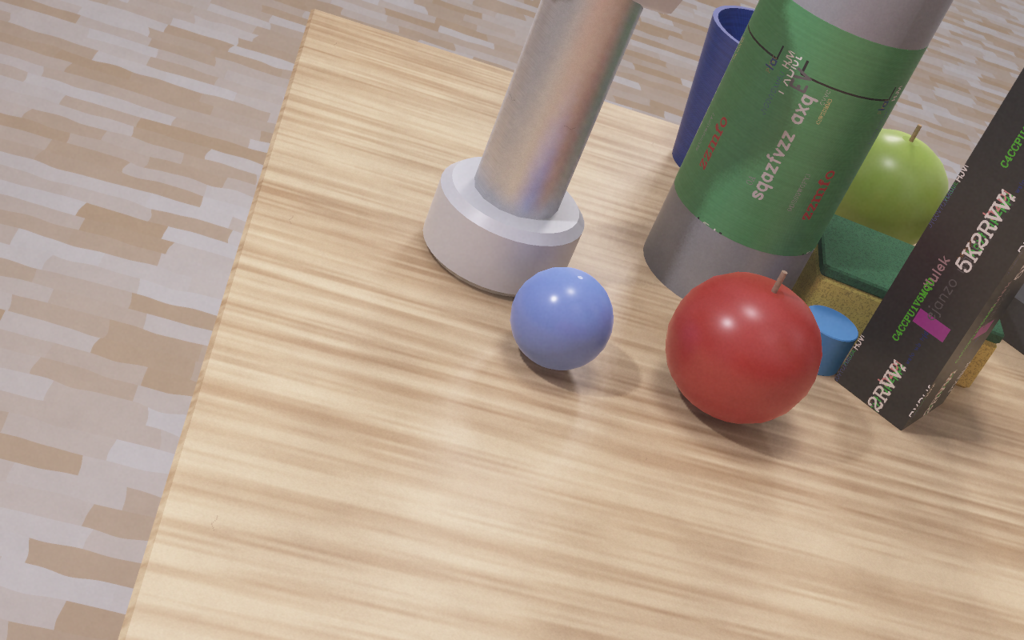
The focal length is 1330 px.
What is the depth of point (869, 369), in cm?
61.6
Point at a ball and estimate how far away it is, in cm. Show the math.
Position in the image: (562, 318)
Edge pixels: (510, 318), (613, 318)
Span in pixels = 613 - 510 = 103 px
Actual span ≈ 4.2 cm
Depth = focal length * actual span / span in pixels = 1330 * 4.2 / 103 = 54.2 cm
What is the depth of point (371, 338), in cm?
53.4
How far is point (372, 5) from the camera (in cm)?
279.1
